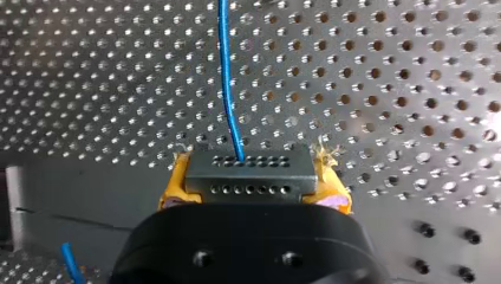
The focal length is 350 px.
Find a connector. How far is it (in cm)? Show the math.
Location: (247, 180)
Edges: (184, 181), (314, 172)
Span in pixels = sqrt((314 - 184)**2 + (181 - 172)**2) = 130 px
Actual span ~ 4.3 cm
Distance = focal length * actual span / span in pixels = 350 * 4.3 / 130 = 11.6 cm
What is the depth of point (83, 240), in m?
0.375
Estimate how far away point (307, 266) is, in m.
0.071
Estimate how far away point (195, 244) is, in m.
0.076
